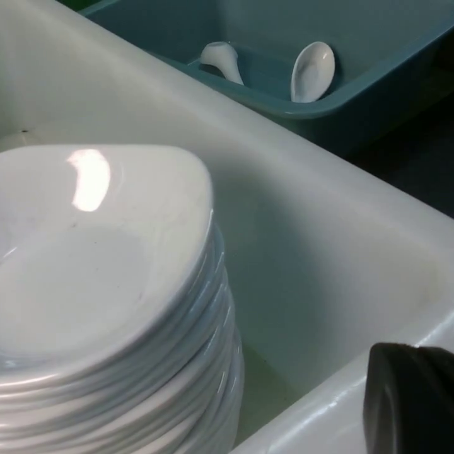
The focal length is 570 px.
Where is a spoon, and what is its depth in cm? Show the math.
Pixel: (313, 68)
Edge pixels: (293, 68), (332, 78)
Apparent size = sqrt((332 - 293)**2 + (78 - 68)**2) = 40 px
Real size ~ 4.0 cm
Distance = focal length * real size / apparent size = 570 * 4.0 / 40 = 57.0 cm
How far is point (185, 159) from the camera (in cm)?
22.6
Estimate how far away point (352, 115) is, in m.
0.412
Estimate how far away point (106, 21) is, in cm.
56.2
